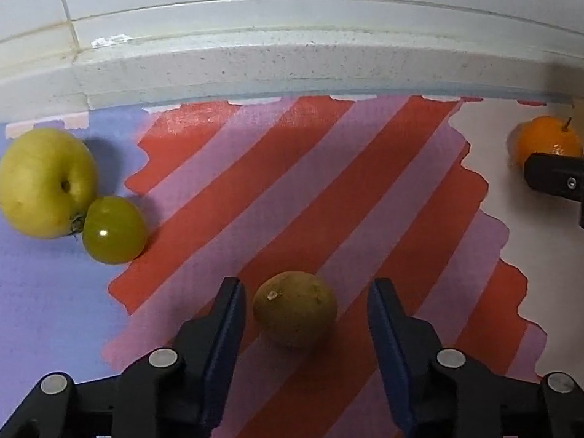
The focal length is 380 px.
Given the small green fruit @ (x=114, y=229) and the white raised ledge, return the one farther from the camera. Return JSON.
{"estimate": "white raised ledge"}
Let me know the depth of the patterned mat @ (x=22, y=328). Give it in centimeters. Return JSON.
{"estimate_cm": 12.1}
need width of the small brownish-yellow fruit @ (x=295, y=309)
Give it in centimeters. Return JSON.
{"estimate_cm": 2.8}
What depth would a depth sensor at the camera report for the small brownish-yellow fruit @ (x=295, y=309)? Give it in centimeters. Return JSON.
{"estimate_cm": 11.9}
Estimate the real-world distance between the patterned mat and the yellow apple @ (x=45, y=181). Give it in centimeters. Return JSON.
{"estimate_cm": 6.6}
